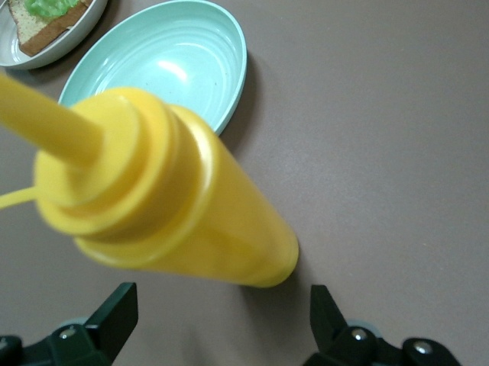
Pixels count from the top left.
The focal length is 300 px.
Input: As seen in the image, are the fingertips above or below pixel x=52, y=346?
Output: above
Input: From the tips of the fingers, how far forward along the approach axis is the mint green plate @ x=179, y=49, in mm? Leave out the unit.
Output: 150
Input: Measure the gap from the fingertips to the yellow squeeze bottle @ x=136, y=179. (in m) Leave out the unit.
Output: 0.121
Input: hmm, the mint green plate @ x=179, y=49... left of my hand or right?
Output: left
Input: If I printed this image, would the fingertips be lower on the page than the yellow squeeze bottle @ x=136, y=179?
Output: yes
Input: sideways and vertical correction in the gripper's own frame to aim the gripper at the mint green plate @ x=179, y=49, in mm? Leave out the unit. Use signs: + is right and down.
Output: -54, -177
